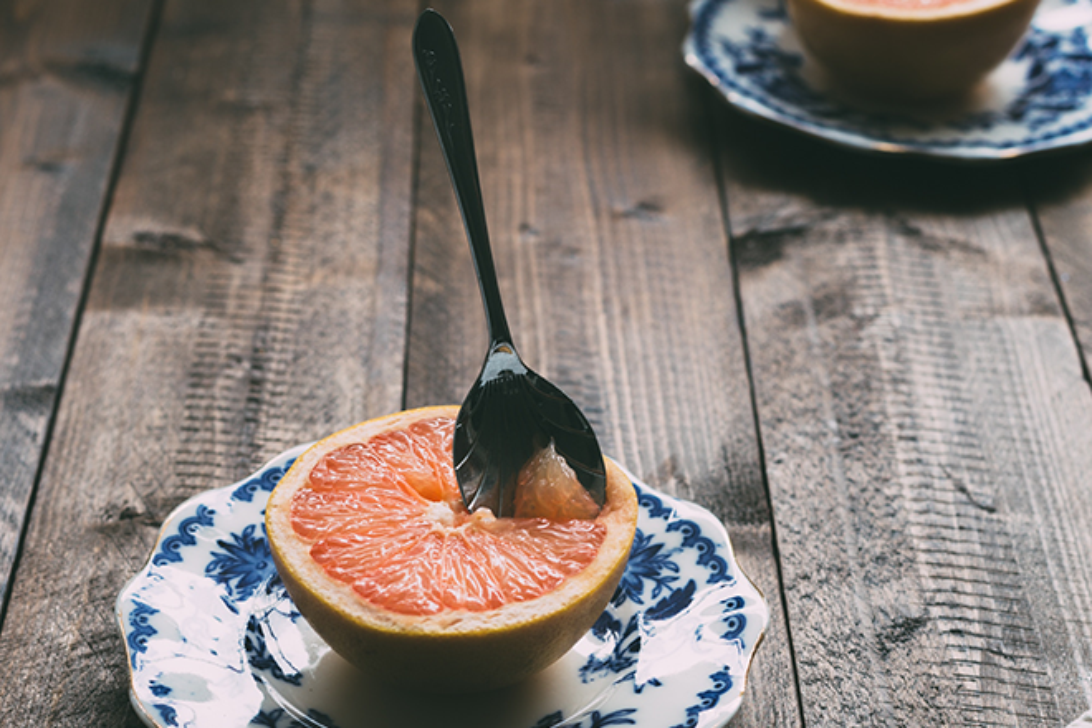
What's the grasp width for the grapefruit half at column 437, row 560? Report lengths in cm. Just the number.
Answer: 9.2
Give me the range from the camera to the grapefruit half at column 437, row 560. Report lengths in cm. Just the number.
Answer: 46.6
How far does the camera sit from the spoon handle? Report lengths in cm. Just the number.
Answer: 49.9
